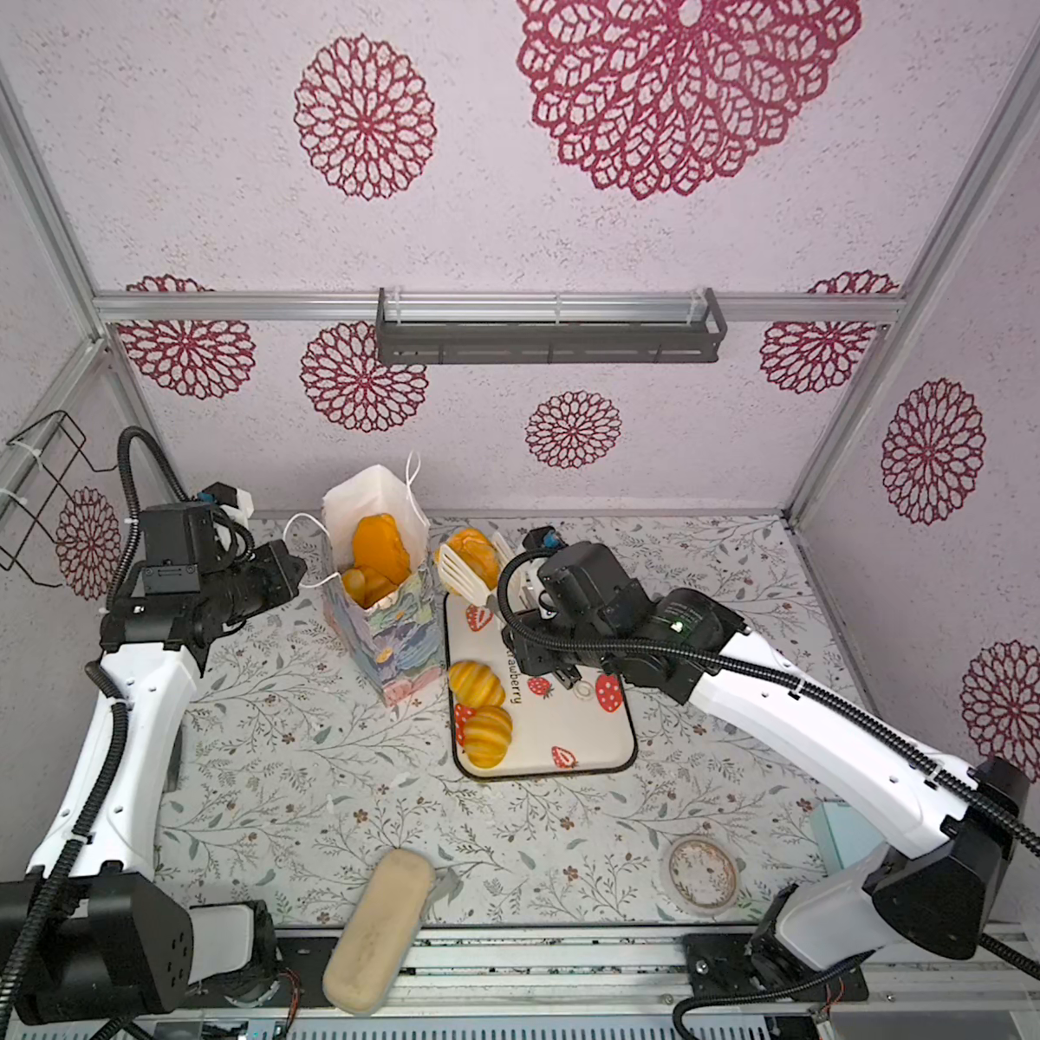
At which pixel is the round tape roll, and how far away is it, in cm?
(700, 875), 83.2 cm
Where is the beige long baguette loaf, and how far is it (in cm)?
(394, 892), 79.2 cm
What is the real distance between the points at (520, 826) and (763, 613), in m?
0.560
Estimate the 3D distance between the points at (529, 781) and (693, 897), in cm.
24.8
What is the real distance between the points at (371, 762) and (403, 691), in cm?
11.1
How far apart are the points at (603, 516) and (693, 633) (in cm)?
76.3
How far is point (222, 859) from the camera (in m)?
0.846
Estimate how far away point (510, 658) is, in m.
1.037
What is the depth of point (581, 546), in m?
0.561
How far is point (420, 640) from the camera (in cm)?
90.9
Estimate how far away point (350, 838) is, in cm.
86.2
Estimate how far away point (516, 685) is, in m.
1.004
